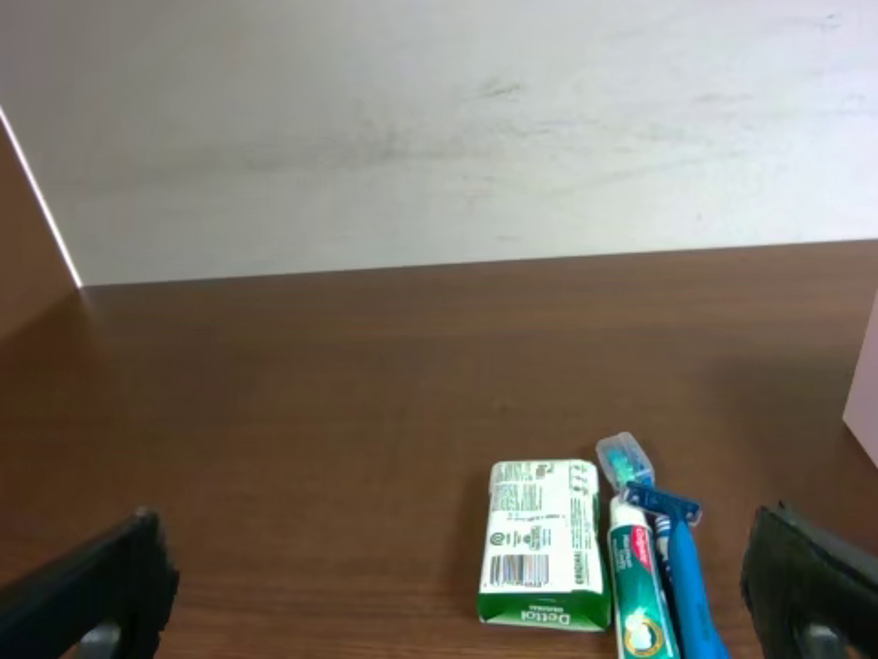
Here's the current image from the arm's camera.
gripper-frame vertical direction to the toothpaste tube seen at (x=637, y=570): Down.
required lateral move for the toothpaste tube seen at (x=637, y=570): Right.
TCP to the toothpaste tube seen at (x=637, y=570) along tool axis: 11.8 centimetres.
